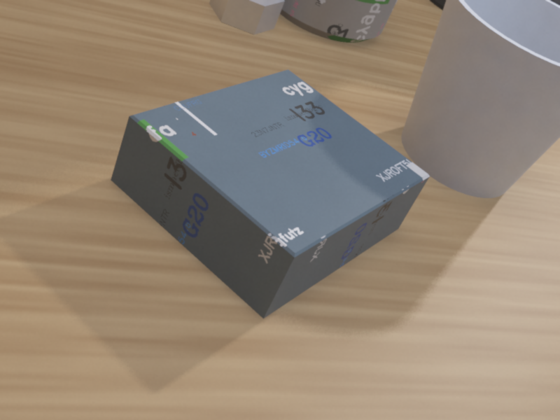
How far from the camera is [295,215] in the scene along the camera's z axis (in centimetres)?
25.1

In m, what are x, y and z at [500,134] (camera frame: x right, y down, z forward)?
(0.094, -0.032, 0.334)

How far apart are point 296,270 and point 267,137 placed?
57 millimetres

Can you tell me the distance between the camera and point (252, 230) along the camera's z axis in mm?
243

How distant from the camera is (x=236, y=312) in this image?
0.252 m

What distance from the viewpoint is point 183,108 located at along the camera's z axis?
0.276 meters

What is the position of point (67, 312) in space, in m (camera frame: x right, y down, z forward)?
(-0.062, 0.030, 0.227)

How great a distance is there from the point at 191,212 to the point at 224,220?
0.047 feet

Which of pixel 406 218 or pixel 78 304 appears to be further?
pixel 406 218

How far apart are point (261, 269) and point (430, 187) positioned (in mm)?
134

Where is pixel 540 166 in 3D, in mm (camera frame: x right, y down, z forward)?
(137, -23, 411)

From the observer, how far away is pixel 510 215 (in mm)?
361

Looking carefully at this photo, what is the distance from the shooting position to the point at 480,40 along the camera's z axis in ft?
1.039

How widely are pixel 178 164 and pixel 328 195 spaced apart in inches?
2.05

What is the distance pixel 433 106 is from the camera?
13.69 inches

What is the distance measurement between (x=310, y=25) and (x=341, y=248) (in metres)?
0.194

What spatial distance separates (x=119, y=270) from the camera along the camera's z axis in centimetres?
24.7

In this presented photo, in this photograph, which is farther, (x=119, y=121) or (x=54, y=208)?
(x=119, y=121)

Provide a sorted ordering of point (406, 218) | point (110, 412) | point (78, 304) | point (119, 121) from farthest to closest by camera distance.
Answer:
point (406, 218), point (119, 121), point (78, 304), point (110, 412)

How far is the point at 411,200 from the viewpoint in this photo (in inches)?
11.98

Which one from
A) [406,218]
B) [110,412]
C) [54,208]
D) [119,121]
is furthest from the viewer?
[406,218]
